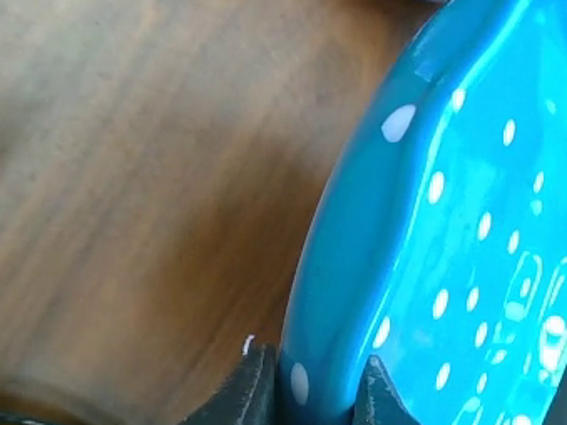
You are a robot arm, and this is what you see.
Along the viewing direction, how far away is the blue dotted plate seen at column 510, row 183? 8.3 inches
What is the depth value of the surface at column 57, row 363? 10.4 inches
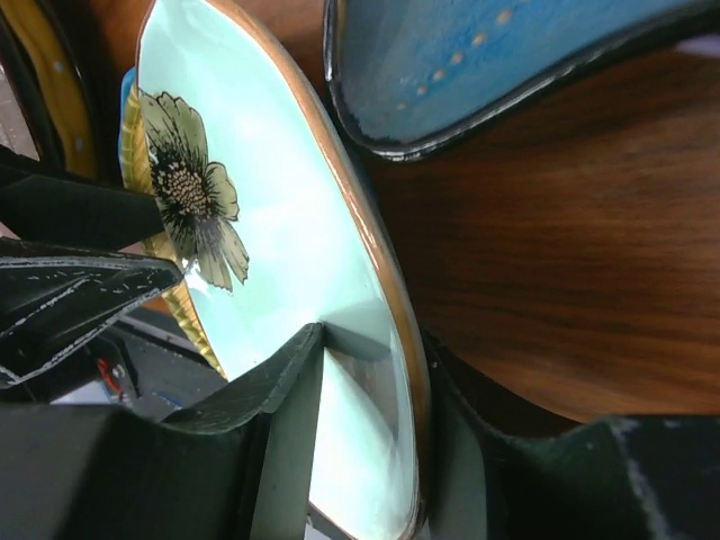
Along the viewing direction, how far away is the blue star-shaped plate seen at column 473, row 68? 3.3 inches
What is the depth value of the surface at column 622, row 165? 4.9 inches
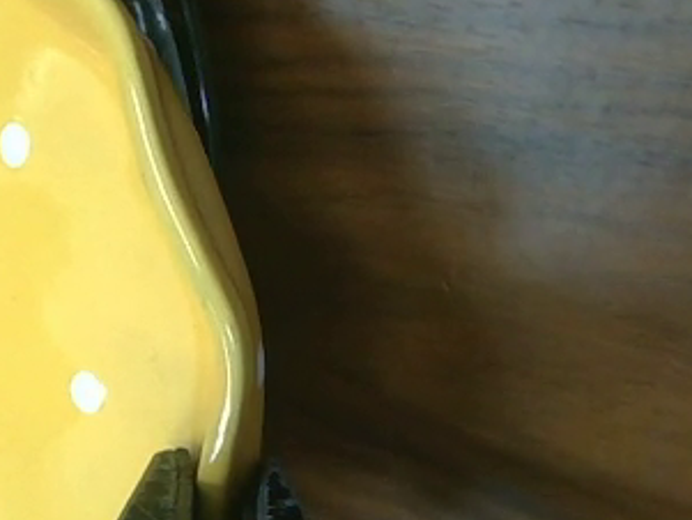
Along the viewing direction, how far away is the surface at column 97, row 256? 6.0 inches
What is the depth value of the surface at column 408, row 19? 6.3 inches
